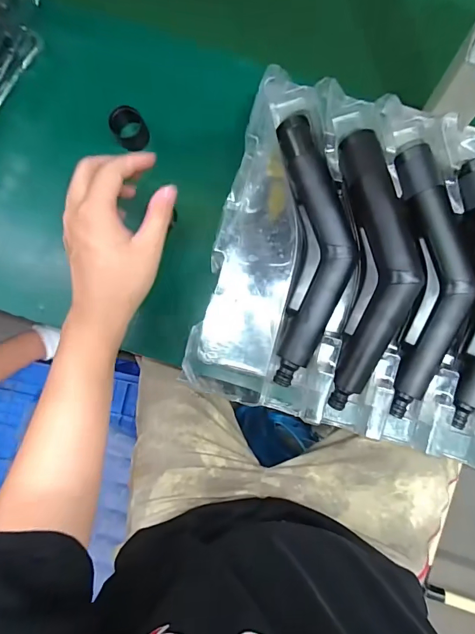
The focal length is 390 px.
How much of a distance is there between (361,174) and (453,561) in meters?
1.310

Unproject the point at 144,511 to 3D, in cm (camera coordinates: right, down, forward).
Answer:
(-12.0, 25.7, 50.8)

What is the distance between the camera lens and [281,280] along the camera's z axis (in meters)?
0.329

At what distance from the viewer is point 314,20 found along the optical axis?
43.7 centimetres

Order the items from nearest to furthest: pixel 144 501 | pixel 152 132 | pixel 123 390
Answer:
pixel 152 132 → pixel 144 501 → pixel 123 390

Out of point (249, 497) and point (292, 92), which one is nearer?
point (292, 92)

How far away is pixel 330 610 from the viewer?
0.277 meters

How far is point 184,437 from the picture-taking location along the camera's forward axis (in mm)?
542

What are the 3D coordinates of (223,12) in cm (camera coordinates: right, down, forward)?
(-1.1, -32.2, 44.9)

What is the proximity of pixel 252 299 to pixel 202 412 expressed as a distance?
28.7 centimetres

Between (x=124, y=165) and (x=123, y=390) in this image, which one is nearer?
(x=124, y=165)

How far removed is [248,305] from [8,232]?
320 mm

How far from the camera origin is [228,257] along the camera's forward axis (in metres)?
0.333

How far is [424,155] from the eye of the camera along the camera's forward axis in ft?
1.057

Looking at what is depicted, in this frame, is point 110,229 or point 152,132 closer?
point 110,229

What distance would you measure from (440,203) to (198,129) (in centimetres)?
28.3

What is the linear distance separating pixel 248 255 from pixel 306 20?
291 millimetres

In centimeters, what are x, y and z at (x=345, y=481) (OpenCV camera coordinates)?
(14.4, 21.9, 49.2)

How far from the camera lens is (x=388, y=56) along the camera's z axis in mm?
424

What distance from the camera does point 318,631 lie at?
0.257 metres

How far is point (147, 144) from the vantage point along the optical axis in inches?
18.08

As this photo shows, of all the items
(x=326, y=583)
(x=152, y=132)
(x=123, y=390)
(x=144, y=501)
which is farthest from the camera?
(x=123, y=390)

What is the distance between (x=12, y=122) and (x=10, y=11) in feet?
0.325
